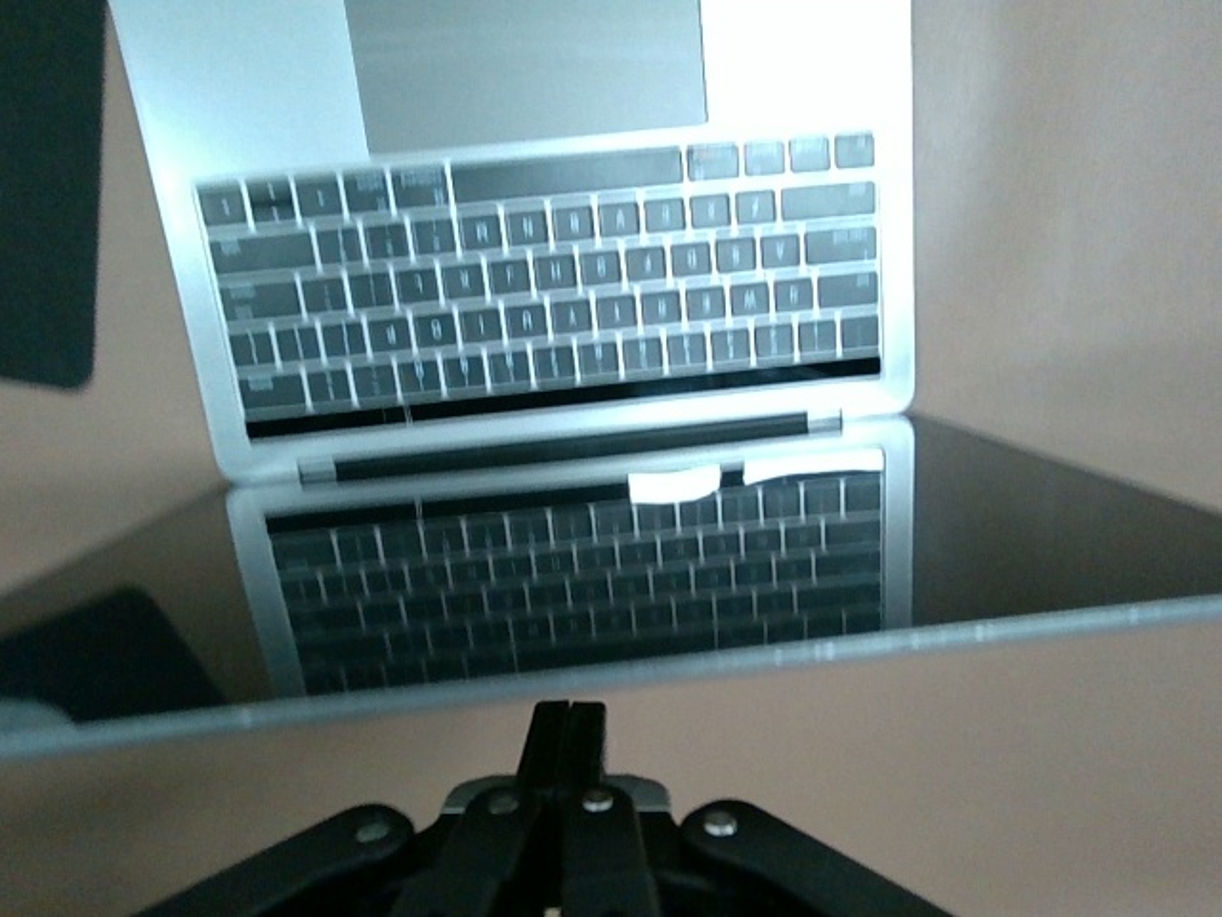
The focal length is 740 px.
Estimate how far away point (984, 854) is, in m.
0.388
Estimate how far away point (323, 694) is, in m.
0.258
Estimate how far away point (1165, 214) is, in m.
0.321
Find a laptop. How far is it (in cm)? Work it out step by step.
Pixel: (485, 230)
Endpoints: (168, 241), (911, 241)
Size in pixels = 911 - 168 = 743 px
Actual size ≈ 30.3 cm
Depth = focal length × actual size / size in pixels = 740 × 30.3 / 743 = 30.2 cm
